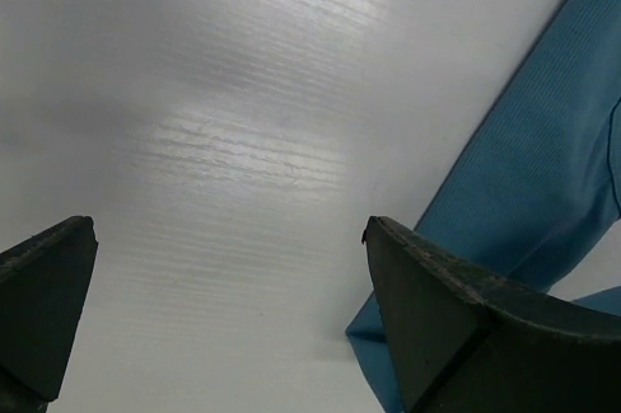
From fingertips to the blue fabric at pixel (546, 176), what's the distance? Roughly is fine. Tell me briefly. 183 mm, roughly.
